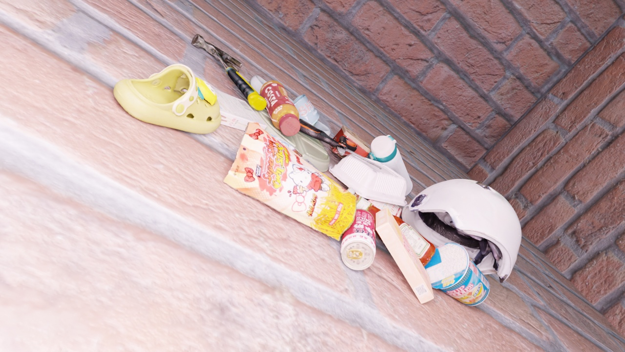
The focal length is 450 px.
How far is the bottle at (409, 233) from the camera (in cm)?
87.8
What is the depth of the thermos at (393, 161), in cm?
116.1
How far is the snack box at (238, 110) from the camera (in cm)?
84.0
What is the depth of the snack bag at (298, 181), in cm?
69.4
